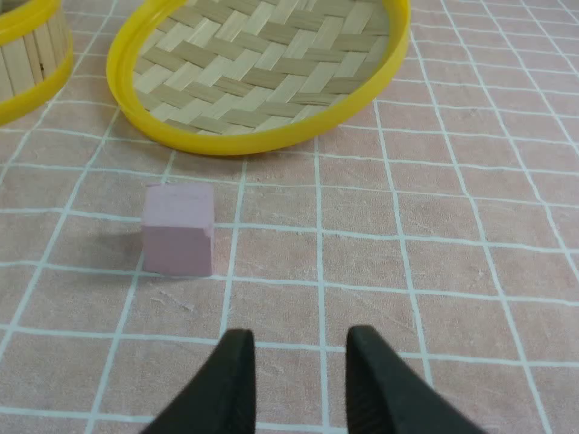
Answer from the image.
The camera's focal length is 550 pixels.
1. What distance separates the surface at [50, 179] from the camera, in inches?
The depth is 13.1 in.
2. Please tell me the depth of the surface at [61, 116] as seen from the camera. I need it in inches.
It's about 15.2 in away.
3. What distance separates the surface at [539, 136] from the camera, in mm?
It's roughly 415 mm from the lens.
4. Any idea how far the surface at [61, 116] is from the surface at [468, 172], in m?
Roughly 0.285 m in a straight line.
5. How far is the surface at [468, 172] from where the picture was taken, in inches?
14.7 in, roughly.
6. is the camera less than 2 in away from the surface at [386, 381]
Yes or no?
no
